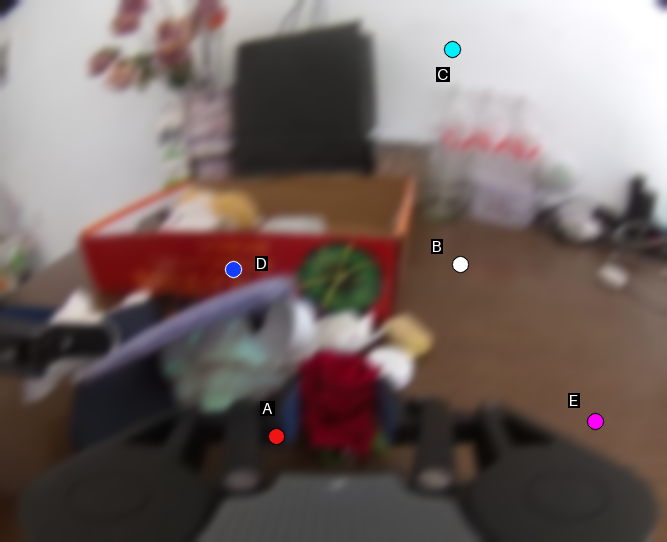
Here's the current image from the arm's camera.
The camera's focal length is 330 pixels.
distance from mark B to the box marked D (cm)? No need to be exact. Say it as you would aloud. Twenty-three centimetres.
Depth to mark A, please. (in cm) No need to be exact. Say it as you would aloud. Eight centimetres.
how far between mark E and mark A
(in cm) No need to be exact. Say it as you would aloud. Nineteen centimetres.
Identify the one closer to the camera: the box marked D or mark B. The box marked D.
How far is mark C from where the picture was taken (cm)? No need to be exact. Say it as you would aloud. Forty-nine centimetres.
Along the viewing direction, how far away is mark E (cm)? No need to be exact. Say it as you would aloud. Fourteen centimetres.
